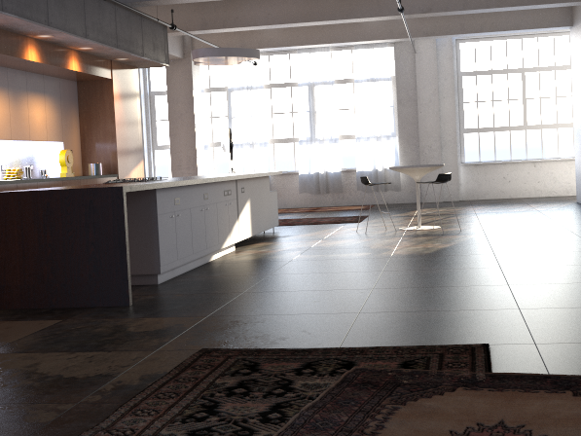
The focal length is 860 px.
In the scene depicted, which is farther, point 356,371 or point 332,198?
point 332,198

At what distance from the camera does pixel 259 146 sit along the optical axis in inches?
811

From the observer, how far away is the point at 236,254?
10.5 meters

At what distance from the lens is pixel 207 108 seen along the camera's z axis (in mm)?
20970

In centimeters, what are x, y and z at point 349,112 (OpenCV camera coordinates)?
(141, -251, 2036)

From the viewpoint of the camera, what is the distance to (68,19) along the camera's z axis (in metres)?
10.1

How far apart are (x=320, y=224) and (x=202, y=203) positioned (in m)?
5.46

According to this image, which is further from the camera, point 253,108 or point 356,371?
point 253,108

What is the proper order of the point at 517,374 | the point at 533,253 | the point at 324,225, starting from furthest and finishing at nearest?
the point at 324,225
the point at 533,253
the point at 517,374

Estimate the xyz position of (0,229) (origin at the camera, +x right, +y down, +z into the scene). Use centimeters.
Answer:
(-237, 9, 713)

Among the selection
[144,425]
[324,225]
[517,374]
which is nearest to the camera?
[144,425]

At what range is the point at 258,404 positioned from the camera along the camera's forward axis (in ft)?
12.6

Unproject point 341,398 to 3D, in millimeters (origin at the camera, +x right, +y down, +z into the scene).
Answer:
(226, 798, 3831)

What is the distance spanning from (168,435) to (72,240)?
3830 millimetres

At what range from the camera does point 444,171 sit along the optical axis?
65.4ft

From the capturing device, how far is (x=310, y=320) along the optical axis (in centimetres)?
588

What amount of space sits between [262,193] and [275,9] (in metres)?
3.93

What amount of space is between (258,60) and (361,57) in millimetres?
2470

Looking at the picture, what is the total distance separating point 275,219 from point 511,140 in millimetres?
8612

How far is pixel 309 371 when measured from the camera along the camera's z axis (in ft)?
14.4

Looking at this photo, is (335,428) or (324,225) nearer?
(335,428)

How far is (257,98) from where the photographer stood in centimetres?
2057

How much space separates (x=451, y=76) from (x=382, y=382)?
1654 centimetres
